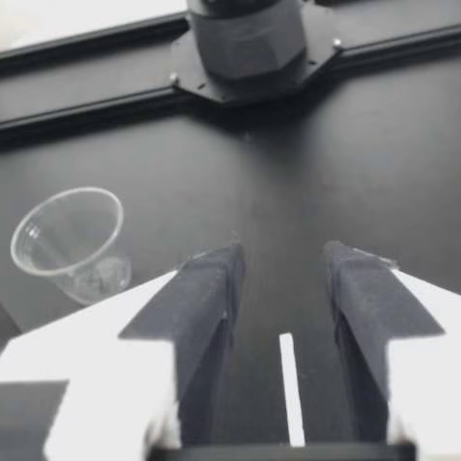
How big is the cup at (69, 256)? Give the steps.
True size ≈ 9.3 cm
Edges: (61, 192), (76, 300)
Apparent size = √((76 - 61)² + (300 - 192)²) = 109 px
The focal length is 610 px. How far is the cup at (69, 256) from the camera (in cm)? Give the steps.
Distance from the camera = focal length × true size / apparent size = 610 × 9.3 / 109 = 52.0 cm
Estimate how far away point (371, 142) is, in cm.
58.7
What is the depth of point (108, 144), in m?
0.653
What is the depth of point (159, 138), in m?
0.645
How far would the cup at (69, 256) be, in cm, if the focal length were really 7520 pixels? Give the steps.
Distance from the camera = focal length × true size / apparent size = 7520 × 9.3 / 109 = 641.6 cm
